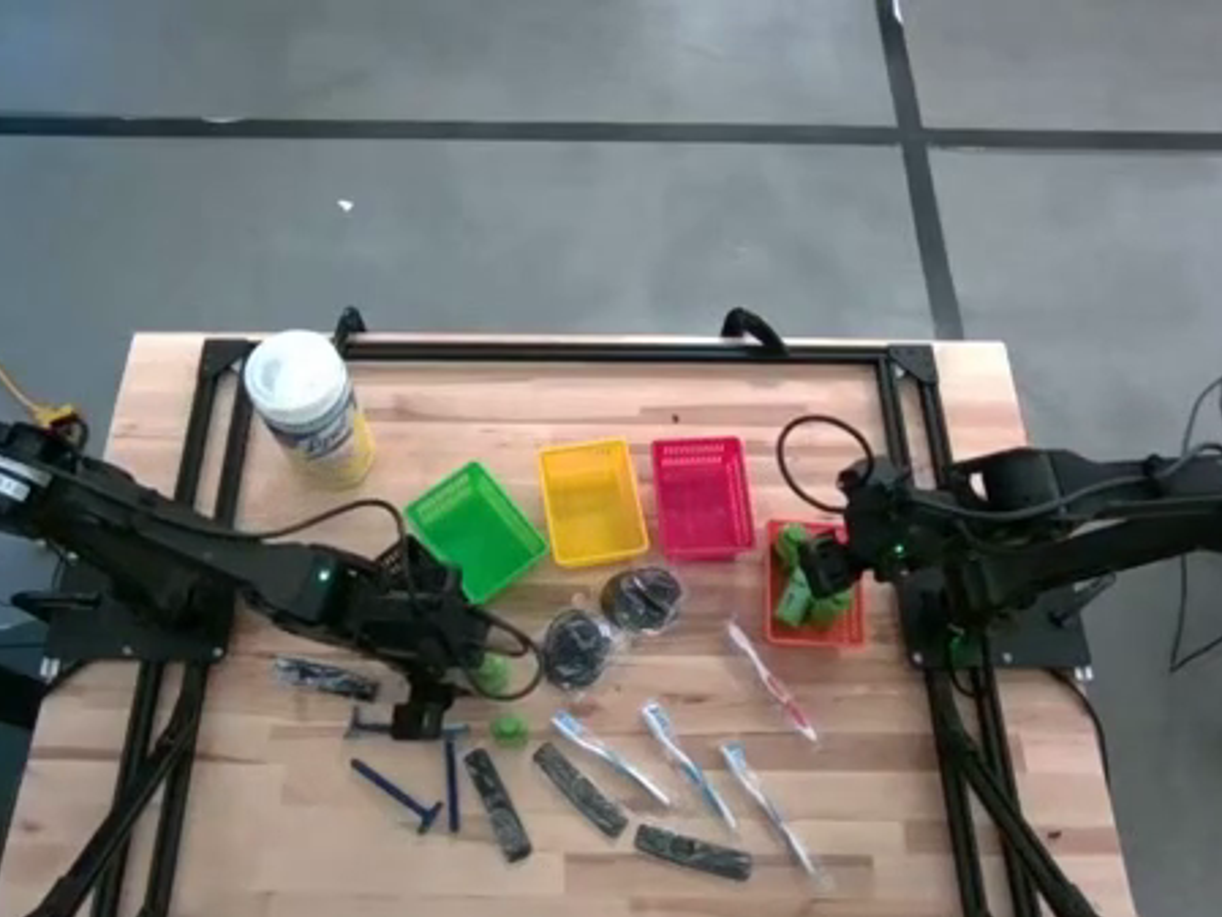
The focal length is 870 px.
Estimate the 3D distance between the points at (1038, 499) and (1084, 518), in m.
0.038
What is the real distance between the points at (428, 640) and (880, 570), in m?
0.426
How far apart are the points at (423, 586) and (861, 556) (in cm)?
43.9
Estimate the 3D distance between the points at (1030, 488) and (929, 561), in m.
0.122
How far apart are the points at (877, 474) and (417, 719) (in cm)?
49.9
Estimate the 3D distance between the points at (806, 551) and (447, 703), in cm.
38.0
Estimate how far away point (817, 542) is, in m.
0.799
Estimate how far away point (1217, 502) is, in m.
0.690
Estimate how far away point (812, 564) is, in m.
0.797
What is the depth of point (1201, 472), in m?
0.693
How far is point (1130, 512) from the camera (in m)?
0.700
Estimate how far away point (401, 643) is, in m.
0.749
